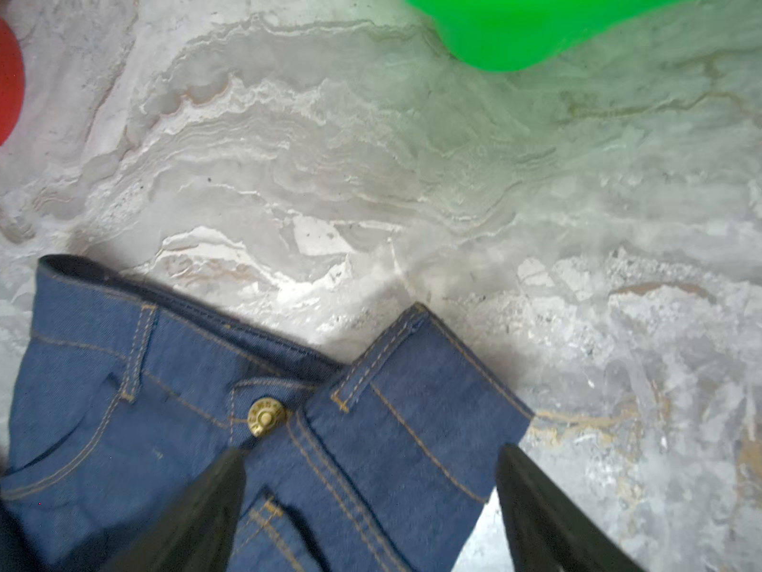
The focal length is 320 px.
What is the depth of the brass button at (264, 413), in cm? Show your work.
Physical span ≈ 2.2 cm
Opposite edges: (248, 427), (280, 402)
Apparent span = sqrt((280 - 248)^2 + (427 - 402)^2) = 41 px
Depth = focal length * physical span / apparent span = 320 * 2.2 / 41 = 17.2 cm
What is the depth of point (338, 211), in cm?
17.2
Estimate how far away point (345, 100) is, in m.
0.168
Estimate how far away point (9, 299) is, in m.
0.235
